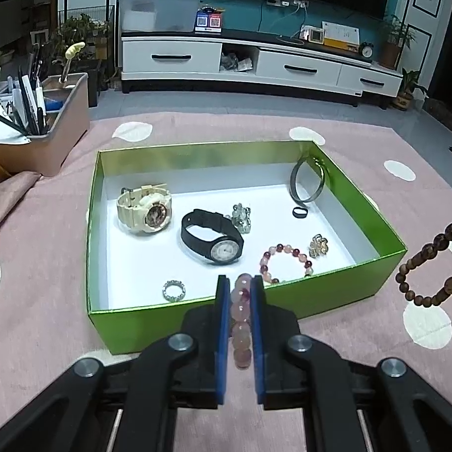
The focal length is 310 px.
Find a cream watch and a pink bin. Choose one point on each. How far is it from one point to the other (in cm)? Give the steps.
Cream watch: pixel (145, 208), depth ~ 30.3 cm
Pink bin: pixel (50, 140), depth ~ 35.2 cm
Offset across the image ~ 18.5 cm
Depth offset = 35.2 - 30.3 = 4.9 cm
Total distance = sqrt(offset across the image**2 + depth offset**2) = sqrt(18.5**2 + 4.9**2) = 19.1 cm
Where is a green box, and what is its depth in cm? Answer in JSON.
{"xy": [119, 328], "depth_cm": 19.0}
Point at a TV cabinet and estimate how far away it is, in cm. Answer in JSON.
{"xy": [258, 66], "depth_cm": 177.7}
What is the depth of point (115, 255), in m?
0.296
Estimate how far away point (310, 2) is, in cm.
177.9
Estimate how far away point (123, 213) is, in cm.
30.9
